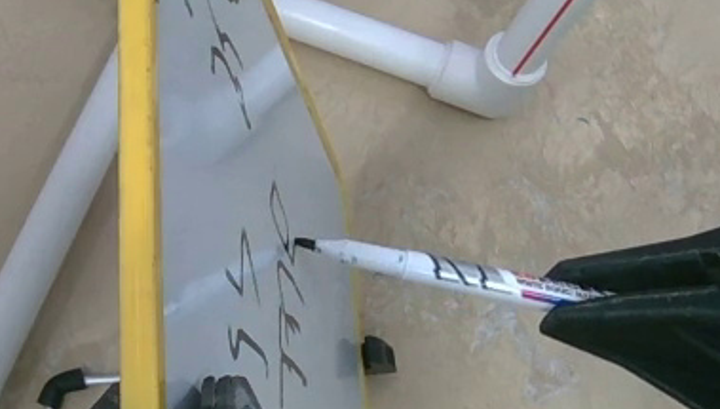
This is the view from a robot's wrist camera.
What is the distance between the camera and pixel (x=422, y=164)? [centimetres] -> The camera is 46.9 cm from pixel (x=422, y=164).
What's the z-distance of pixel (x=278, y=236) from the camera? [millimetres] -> Looks like 233 mm.
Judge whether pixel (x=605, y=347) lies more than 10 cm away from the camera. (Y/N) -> Y.
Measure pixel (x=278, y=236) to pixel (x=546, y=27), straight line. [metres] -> They're about 0.224 m apart.
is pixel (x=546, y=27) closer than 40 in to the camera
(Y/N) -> Y.
